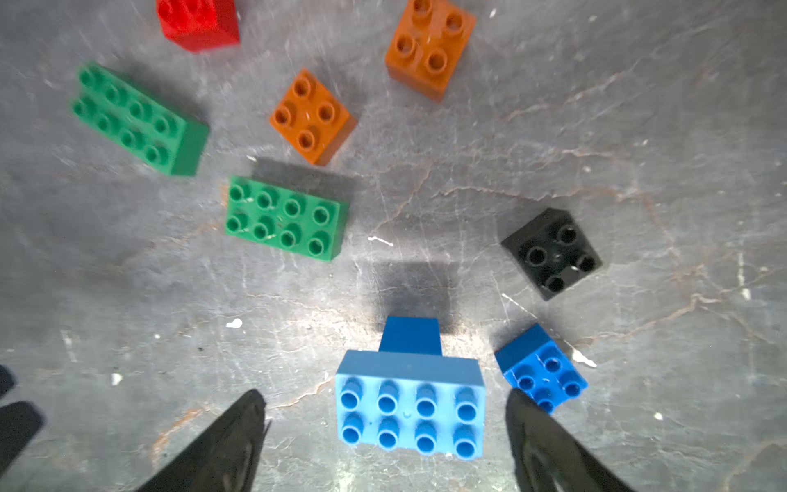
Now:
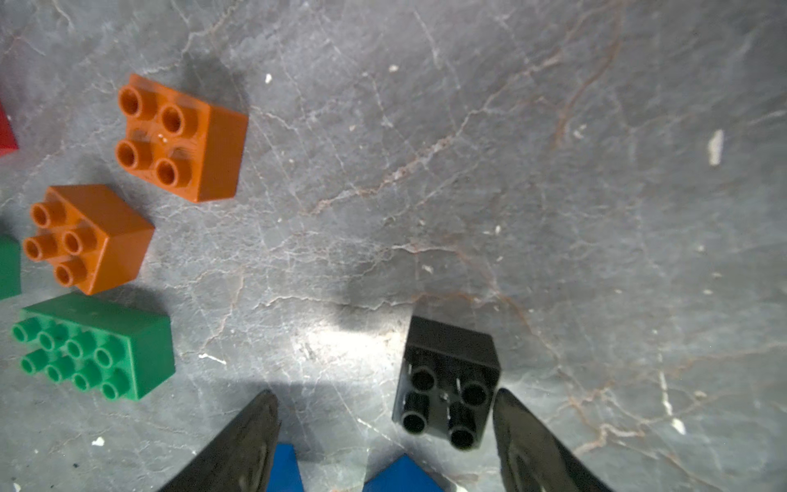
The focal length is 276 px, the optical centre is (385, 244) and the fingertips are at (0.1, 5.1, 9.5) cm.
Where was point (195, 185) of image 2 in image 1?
[448, 76]
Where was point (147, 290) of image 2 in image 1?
[334, 178]
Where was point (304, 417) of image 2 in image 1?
[454, 293]
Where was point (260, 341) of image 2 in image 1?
[430, 225]
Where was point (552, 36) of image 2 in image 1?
[707, 11]
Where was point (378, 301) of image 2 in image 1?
[542, 194]
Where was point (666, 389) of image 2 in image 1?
[742, 265]
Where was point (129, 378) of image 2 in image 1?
[329, 240]
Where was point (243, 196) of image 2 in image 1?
[447, 102]
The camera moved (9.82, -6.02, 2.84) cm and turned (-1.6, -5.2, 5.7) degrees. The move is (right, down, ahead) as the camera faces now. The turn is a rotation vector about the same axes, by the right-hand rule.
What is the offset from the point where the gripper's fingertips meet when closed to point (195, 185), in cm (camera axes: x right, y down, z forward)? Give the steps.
Match in image 1: (448, 76)
Lens distortion: small
Without the rotation = (448, 76) rotated by (1.6, 5.2, -5.7) degrees = (458, 54)
Shift in x = 458 - 195 = 263 px
Pixels from centre = 458 - 385 = 73 px
Depth = (focal length · move right - pixels from centre · move ahead) / shift = (276 · 9.82 - 73 · 2.84) / 263 = (2710.32 - 207.32) / 263 = 2503 / 263 = 9.5 cm
Right of the camera = (x - centre x) · depth / focal length = (195 - 385) · 9.5 / 276 = -6.5 cm
Down from the camera = (y - centre y) · depth / focal length = (185 - 244) · 9.5 / 276 = -2.0 cm
From the fingertips = (right, down, depth) - fingertips = (-6.5, -2.0, 9.5) - (0.1, 5.1, 9.5) = (-6.6, -7.1, 0.0) cm
Would closing now pinch that exact spot? no
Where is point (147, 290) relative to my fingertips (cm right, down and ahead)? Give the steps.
Match in image 1: (334, 178)
Lens distortion: small
Without the rotation = (334, 178) rotated by (1.6, 5.2, -5.7) degrees = (353, 175)
Shift in x = 353 - 147 = 206 px
Pixels from centre = 353 - 385 = -32 px
Depth = (focal length · move right - pixels from centre · move ahead) / shift = (276 · 9.82 - (-32) · 2.84) / 206 = (2710.32 - (-90.88)) / 206 = 2801.2 / 206 = 13.6 cm
Right of the camera ≈ -11.8 cm
Down from the camera ≈ 2.1 cm
From the fingertips = (right, down, depth) - fingertips = (-11.8, 2.1, 13.6) - (0.1, 5.1, 9.5) = (-11.9, -3.0, 4.1) cm
Would closing now pinch that exact spot? no
